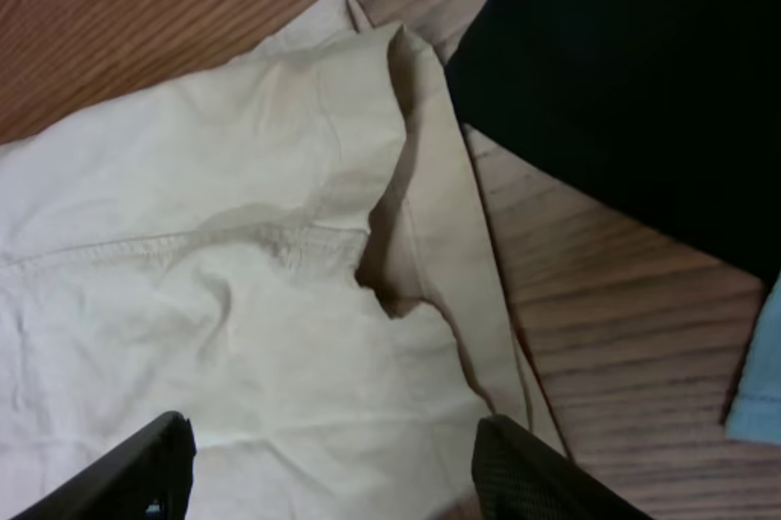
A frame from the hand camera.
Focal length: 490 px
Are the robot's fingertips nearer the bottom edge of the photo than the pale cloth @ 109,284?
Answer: yes
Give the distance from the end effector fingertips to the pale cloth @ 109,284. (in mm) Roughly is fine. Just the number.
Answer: 182
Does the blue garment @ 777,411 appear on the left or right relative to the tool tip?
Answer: right
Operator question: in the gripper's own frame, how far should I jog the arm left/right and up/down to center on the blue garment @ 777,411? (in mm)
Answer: right 137, then down 34
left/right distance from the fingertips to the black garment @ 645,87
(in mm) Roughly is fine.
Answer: right 92
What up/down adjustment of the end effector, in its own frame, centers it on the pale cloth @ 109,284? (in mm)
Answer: down 40
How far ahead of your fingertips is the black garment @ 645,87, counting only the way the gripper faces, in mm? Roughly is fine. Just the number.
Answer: 80
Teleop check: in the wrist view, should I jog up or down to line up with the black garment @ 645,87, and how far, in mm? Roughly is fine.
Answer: up 58
